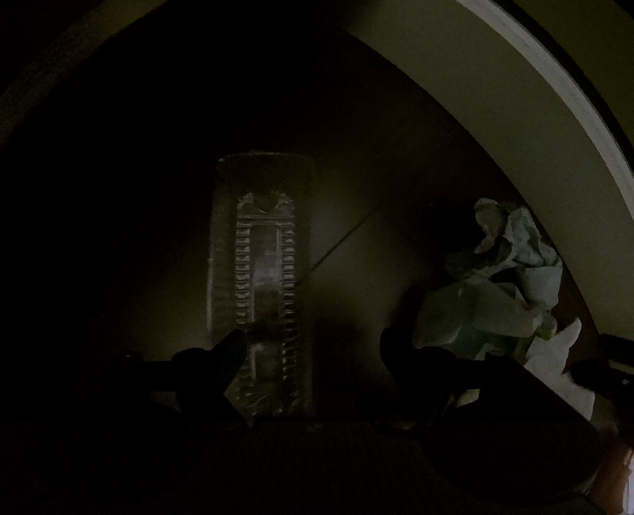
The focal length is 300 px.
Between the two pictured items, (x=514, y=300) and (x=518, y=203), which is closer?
(x=514, y=300)

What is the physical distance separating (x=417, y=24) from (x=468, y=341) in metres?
0.236

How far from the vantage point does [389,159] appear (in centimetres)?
20.7

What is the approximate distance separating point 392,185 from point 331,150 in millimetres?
51

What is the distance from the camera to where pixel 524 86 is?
13.6 centimetres

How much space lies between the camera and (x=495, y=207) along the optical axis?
171mm

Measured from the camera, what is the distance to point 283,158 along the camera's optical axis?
0.650 ft

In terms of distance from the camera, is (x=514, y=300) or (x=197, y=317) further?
(x=197, y=317)

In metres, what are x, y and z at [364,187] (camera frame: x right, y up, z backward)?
(0.033, 0.056, -0.202)

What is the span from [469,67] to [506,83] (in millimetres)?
31

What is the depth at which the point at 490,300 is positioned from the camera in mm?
141

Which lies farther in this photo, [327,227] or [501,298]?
[327,227]

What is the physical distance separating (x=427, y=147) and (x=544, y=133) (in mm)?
99

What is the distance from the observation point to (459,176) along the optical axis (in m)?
0.212

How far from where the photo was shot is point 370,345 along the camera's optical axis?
18.8 cm

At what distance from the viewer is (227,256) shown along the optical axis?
0.184 m

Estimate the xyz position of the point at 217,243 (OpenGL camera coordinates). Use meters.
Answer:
(-0.065, 0.014, -0.184)
